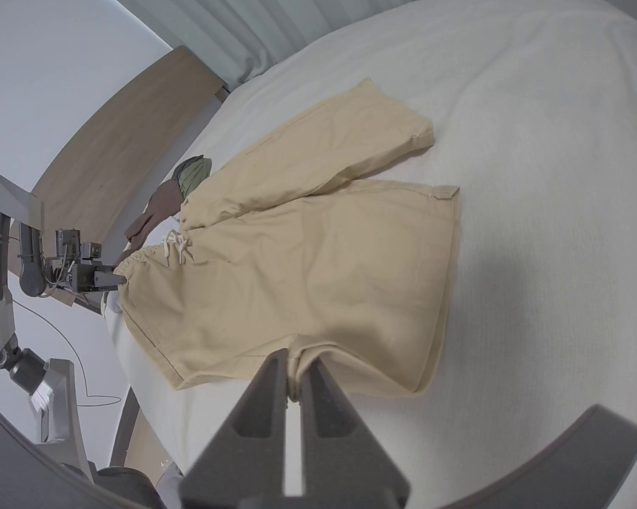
(1) The spot at pixel (417, 260) is how far from the camera? Reply in plain English.
Solution: Measured from the camera, the spot at pixel (417, 260) is 15.5 centimeters away.
(2) Order the spot at pixel (396, 421) and the spot at pixel (260, 98) by distance to the camera: which is closest? Reply in plain English.
Solution: Of the spot at pixel (396, 421) and the spot at pixel (260, 98), nearest the camera position is the spot at pixel (396, 421).
(3) What's the camera's distance to the spot at pixel (216, 106)? Reply in plain English.
Solution: The camera sees the spot at pixel (216, 106) at a depth of 109.3 centimeters.
(4) From the camera, how far is the spot at pixel (99, 220)? Reply in plain English.
Solution: Looking through the camera, the spot at pixel (99, 220) is about 65.7 centimeters away.
